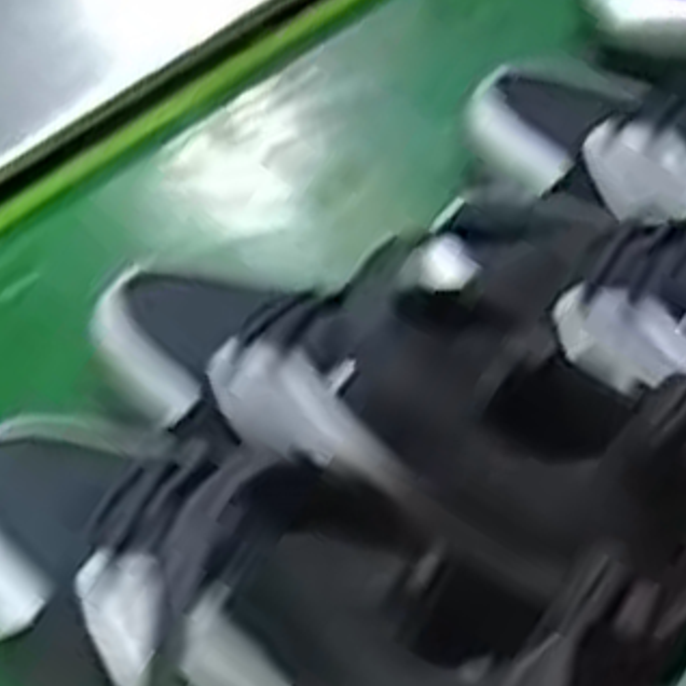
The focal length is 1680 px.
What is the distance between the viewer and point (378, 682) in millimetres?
514

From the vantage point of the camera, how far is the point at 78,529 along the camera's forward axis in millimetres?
586

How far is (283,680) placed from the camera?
21.15 inches

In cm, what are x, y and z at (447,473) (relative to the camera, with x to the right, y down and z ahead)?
(3.6, 4.4, 57.2)

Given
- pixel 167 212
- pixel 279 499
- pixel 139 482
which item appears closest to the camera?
pixel 279 499

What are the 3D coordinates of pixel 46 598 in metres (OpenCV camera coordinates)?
(-0.099, 0.085, 0.576)

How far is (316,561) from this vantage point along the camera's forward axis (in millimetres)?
528

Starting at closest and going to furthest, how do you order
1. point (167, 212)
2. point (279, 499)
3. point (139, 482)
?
point (279, 499) < point (139, 482) < point (167, 212)

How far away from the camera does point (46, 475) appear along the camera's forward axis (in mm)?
601

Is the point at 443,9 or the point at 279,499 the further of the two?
the point at 443,9

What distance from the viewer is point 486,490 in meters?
0.566

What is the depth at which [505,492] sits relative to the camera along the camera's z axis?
1.847 feet

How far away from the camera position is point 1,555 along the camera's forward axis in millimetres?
585

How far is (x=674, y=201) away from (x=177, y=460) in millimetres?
236

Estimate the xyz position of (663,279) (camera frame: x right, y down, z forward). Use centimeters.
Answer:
(11.9, -2.3, 61.7)

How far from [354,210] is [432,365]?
26.2cm

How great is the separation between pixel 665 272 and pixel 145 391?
200 millimetres

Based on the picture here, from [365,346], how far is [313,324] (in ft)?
0.082

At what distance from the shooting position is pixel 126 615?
21.95 inches

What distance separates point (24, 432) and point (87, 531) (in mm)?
50

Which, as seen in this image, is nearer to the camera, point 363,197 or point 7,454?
point 7,454

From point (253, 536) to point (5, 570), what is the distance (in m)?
0.102
